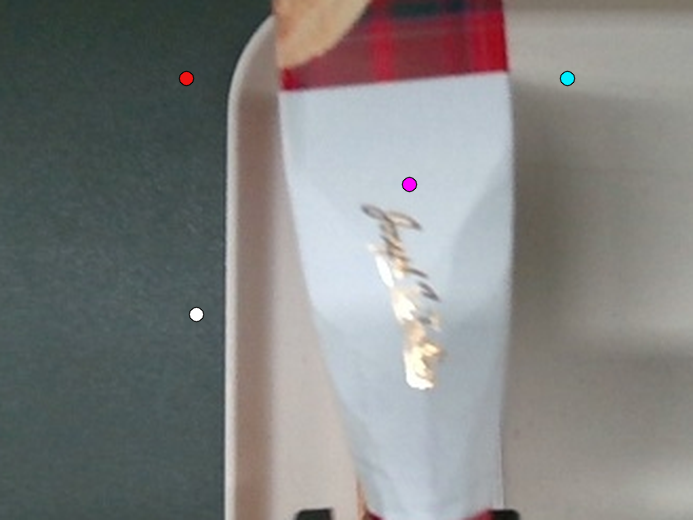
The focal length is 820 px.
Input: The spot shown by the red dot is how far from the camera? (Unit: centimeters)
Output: ~23.5 centimeters
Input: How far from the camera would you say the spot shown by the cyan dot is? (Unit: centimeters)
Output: ~21.4 centimeters
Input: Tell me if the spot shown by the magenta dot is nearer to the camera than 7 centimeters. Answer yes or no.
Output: No
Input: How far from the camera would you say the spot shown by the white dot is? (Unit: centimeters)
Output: ~23.2 centimeters
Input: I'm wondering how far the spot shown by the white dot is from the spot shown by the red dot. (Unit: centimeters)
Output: ~6.5 centimeters
